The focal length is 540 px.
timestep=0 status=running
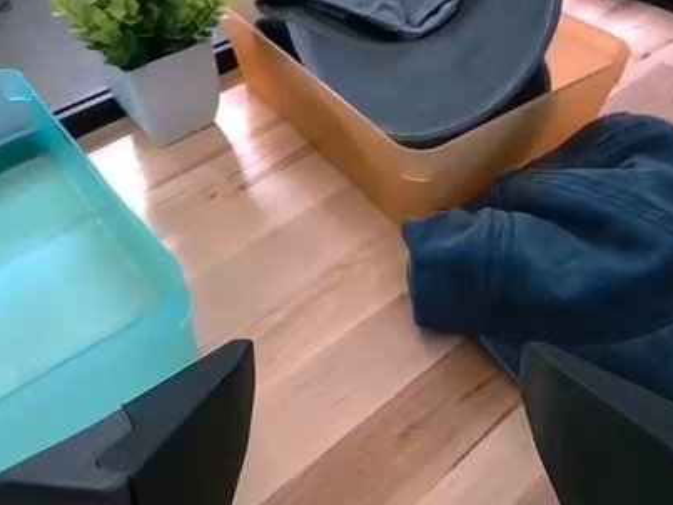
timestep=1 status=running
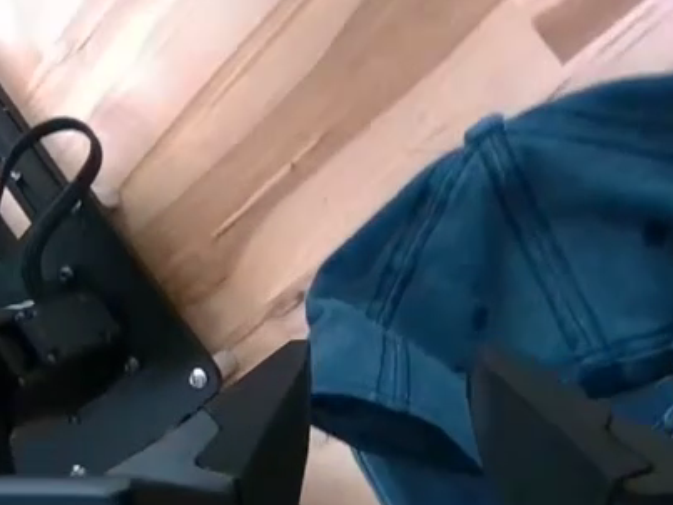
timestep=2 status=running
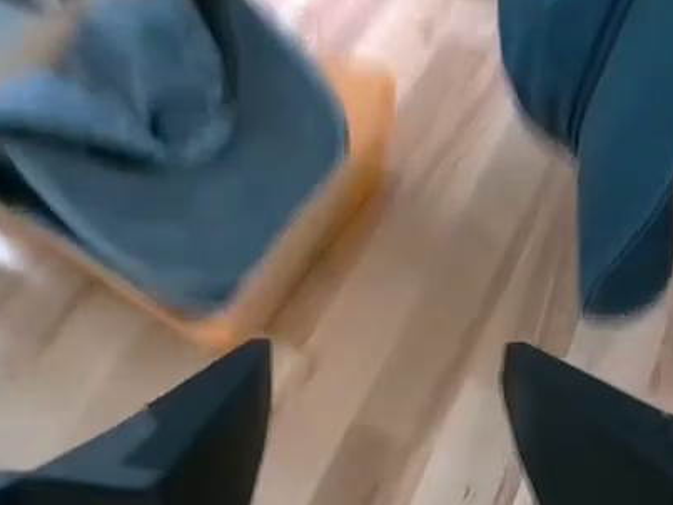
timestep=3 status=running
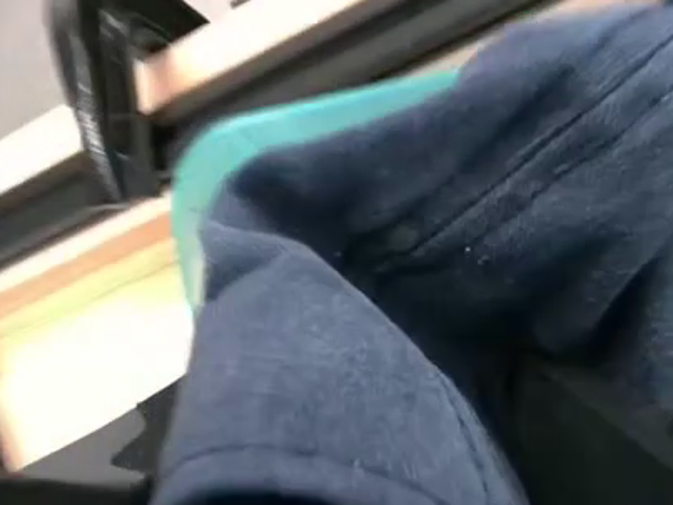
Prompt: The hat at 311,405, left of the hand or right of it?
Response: I'd say left.

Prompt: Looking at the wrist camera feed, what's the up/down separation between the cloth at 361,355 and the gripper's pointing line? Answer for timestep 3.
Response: Around 20 mm up, I think.

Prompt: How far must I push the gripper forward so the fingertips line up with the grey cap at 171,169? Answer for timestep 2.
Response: 227 mm forward.

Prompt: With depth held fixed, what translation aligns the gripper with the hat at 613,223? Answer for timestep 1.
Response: That's 87 mm to the right and 6 mm up.

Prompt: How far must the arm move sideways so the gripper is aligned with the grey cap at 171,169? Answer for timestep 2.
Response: 116 mm to the left or so.

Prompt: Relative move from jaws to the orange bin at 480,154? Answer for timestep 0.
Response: Move the gripper 67 mm to the right, 13 mm up and 230 mm forward.

